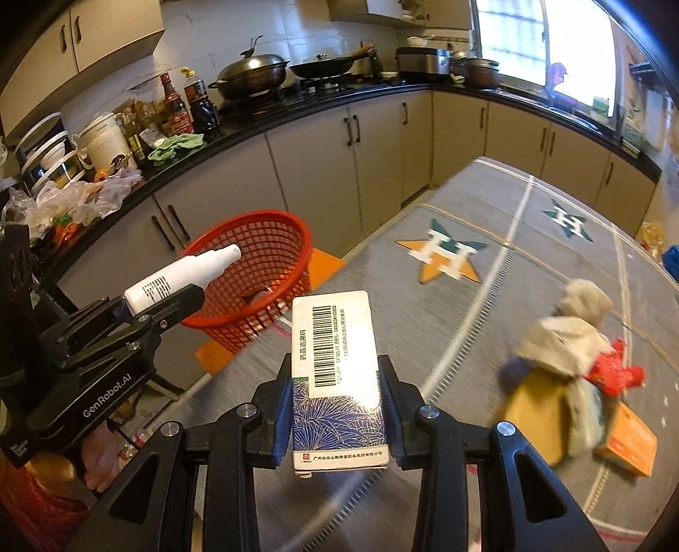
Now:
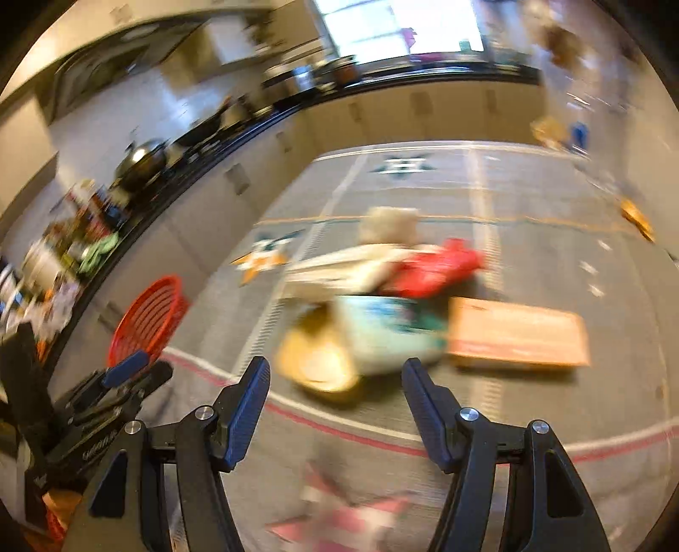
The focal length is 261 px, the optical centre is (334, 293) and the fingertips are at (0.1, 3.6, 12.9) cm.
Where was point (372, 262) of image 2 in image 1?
[587, 343]
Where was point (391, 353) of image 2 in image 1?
[591, 441]
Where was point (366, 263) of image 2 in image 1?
[582, 341]
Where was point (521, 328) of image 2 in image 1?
[637, 439]
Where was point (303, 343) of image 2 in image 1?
[529, 406]
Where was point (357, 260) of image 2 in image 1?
[579, 335]
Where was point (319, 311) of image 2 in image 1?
[546, 377]
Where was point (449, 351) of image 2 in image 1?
[607, 445]
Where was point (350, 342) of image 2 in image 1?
[579, 426]
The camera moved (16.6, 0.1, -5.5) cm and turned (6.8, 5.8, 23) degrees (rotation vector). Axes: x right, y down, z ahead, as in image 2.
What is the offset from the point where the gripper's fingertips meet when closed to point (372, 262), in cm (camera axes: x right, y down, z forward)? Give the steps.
Same point in image 1: (587, 343)
Lens distortion: too large to triangulate
Estimated depth: about 20.2 cm
Right of the camera = (x - centre x) * depth / focal length = (372 - 334) * 20.2 / 261 = 2.9 cm
Down from the camera = (y - centre y) * depth / focal length = (262 - 293) * 20.2 / 261 = -2.4 cm
From the fingertips = (right, down, depth) - fingertips = (2.9, -2.4, 20.2) - (0.1, 3.6, 12.9) = (2.8, -6.0, 7.3) cm
Between the fingers? no
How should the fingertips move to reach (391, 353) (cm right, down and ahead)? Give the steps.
Same point in image 1: (591, 441)
Lens distortion: too large to triangulate
Estimated depth: about 15.4 cm
Right of the camera: about 3.4 cm
Down from the camera: about 3.7 cm
From the fingertips = (right, down, depth) - fingertips = (3.4, 3.7, 15.4) - (0.1, 3.6, 12.9) = (3.3, 0.1, 2.5) cm
Between the fingers? no
